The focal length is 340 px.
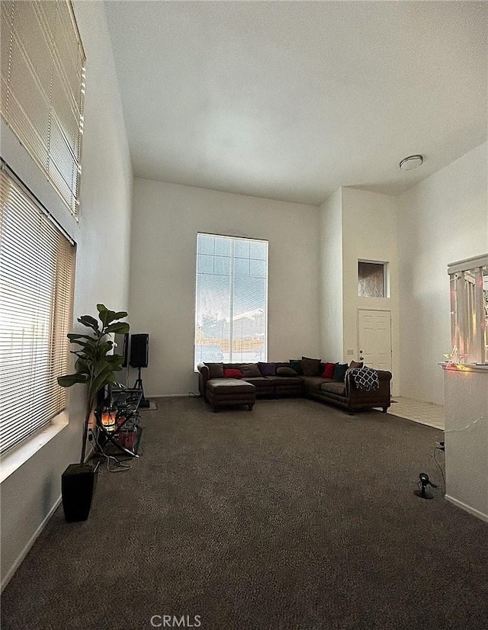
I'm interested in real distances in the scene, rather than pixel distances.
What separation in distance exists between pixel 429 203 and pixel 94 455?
7794 mm

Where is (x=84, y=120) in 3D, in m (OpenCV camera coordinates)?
(-1.43, -1.74, 3.01)

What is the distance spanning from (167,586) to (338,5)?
5238 mm

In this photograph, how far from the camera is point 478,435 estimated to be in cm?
236

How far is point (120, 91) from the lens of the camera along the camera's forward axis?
193 inches

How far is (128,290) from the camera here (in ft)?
24.0

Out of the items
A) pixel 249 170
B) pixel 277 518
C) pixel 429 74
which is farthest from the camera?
pixel 249 170

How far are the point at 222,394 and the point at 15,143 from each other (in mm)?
4811

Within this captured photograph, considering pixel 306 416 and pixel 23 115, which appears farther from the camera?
pixel 306 416

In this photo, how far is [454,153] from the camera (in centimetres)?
643

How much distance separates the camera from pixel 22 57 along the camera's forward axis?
5.92 ft

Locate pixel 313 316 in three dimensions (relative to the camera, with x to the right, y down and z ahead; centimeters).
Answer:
(180, 5, 866)

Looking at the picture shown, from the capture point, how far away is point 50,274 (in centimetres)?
240

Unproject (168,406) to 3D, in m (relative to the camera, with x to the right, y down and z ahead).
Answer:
(-1.40, 1.70, 6.27)

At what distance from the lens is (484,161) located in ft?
19.9

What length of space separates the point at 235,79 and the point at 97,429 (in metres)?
4.87

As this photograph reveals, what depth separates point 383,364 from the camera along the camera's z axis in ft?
25.8

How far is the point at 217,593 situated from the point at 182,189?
7.79 metres

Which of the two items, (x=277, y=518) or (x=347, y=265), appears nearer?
(x=277, y=518)

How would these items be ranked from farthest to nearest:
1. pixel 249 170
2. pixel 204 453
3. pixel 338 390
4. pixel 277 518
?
pixel 249 170
pixel 338 390
pixel 204 453
pixel 277 518

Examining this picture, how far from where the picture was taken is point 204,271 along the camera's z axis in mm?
7961

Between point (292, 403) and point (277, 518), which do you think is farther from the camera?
point (292, 403)

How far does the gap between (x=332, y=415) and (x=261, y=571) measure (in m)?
4.17
